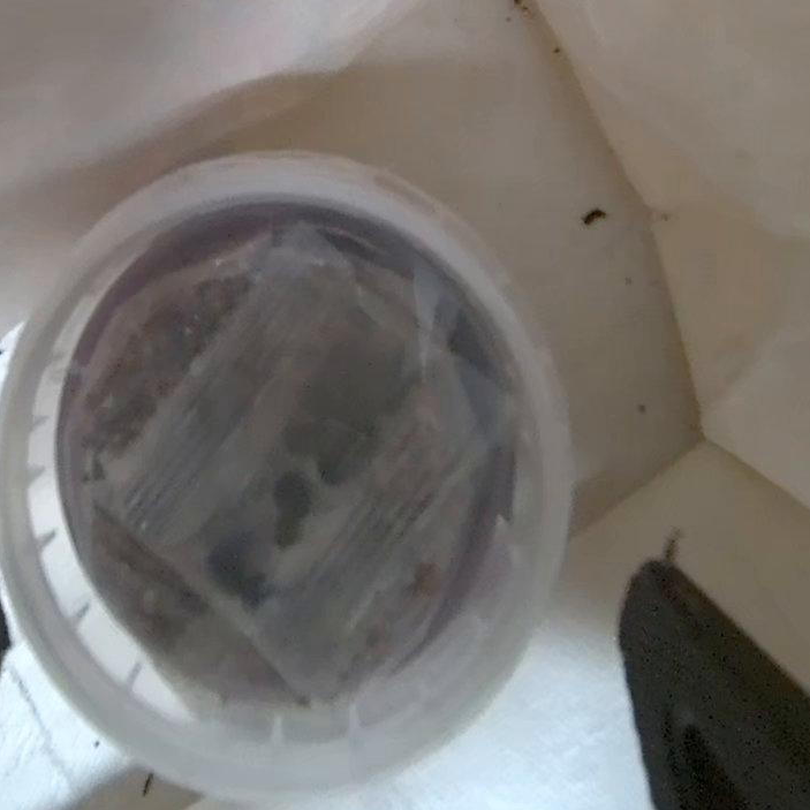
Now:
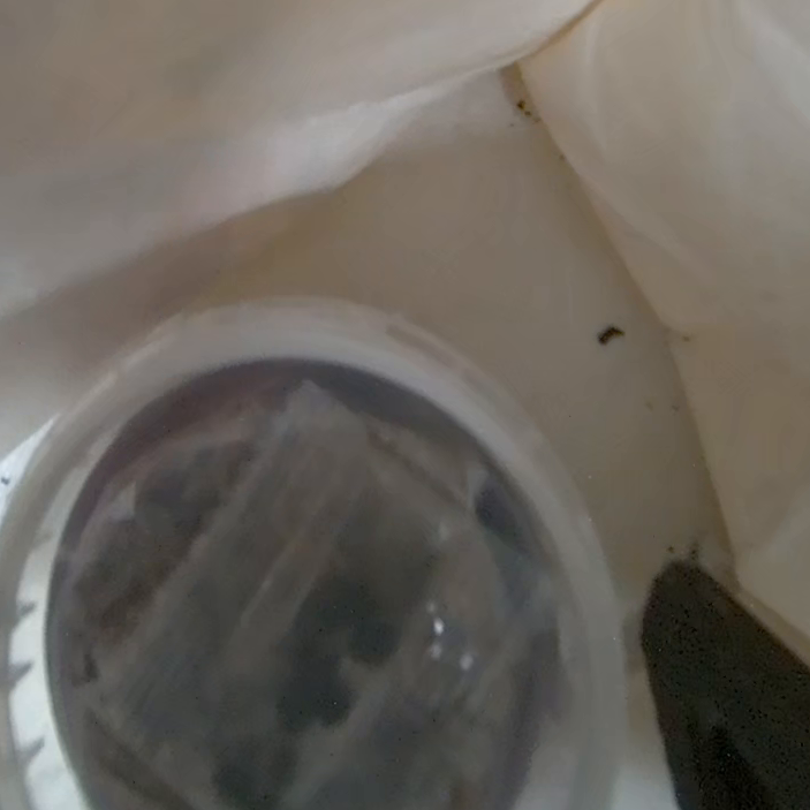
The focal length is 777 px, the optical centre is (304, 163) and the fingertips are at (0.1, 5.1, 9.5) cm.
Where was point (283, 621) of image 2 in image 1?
[272, 430]
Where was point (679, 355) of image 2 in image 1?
[658, 233]
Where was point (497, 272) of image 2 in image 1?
[492, 158]
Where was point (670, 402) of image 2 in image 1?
[647, 277]
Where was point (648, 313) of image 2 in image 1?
[631, 196]
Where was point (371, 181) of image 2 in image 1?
[377, 65]
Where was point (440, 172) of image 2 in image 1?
[442, 63]
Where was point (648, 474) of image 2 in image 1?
[624, 342]
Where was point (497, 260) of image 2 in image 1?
[492, 147]
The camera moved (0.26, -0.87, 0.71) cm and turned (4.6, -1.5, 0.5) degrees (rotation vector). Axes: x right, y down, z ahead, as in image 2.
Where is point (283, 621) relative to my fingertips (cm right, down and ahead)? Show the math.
Same point in image 1: (272, 430)
Lens distortion: small
With the camera's turn undone = (272, 430) rotated by (-4.6, 1.5, -0.5) degrees = (294, 502)
Shift in y = 502 − 621 = -119 px
Pixels from centre = 502 − 163 = 339 px
Depth = (focal length × move down − pixels from centre × move ahead) / shift = (777 × (-0.87) − 339 × 0.71) / (-119) = (-675.99 − 240.69) / (-119) = -916.68 / (-119) = 7.7 cm
Right of the camera ≈ -0.2 cm
Down from the camera ≈ 4.2 cm
Offset = (right, down, depth) − fingertips = (-0.2, 4.2, 7.7) − (0.1, 5.1, 9.5) = (-0.3, -0.9, -1.8) cm
Between the fingers? maybe
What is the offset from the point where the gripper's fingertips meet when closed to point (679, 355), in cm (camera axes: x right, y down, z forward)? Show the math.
Same point in image 1: (658, 233)
Lens distortion: small, but non-square pixels can throw off triangulation
Depth by eye ≈ 14.2 cm
Right of the camera ≈ 6.8 cm
Down from the camera ≈ 3.3 cm
Offset = (right, down, depth) − fingertips = (6.8, 3.3, 14.2) − (0.1, 5.1, 9.5) = (6.7, -1.8, 4.7) cm
Between the fingers? no
